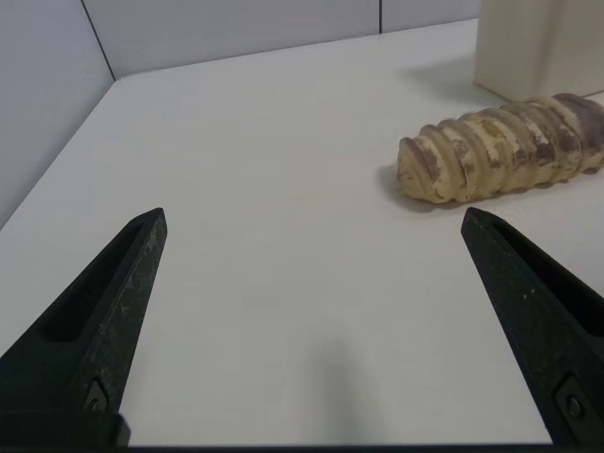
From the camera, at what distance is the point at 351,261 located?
251 millimetres

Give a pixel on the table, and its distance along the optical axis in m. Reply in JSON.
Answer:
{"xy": [282, 188], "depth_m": 0.322}

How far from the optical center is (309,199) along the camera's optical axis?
1.006 feet

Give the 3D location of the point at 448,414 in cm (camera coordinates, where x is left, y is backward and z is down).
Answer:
(-6.2, -17.4, 8.0)

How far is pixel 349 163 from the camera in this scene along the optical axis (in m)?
0.337

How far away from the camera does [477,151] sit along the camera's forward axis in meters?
0.262

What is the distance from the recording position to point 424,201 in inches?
11.27

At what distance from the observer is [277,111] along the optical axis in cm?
43.5

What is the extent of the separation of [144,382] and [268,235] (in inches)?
4.78

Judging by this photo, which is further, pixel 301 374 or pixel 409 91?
pixel 409 91

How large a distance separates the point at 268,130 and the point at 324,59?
0.199m

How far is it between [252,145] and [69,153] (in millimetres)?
212

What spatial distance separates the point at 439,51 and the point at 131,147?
38.6 cm

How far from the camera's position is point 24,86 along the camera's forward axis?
0.399 metres

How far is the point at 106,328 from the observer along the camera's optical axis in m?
0.077

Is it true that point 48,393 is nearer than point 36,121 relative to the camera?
Yes

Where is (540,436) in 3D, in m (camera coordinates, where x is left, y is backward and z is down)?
(-0.094, -0.163, 0.083)

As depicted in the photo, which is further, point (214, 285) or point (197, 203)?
point (197, 203)
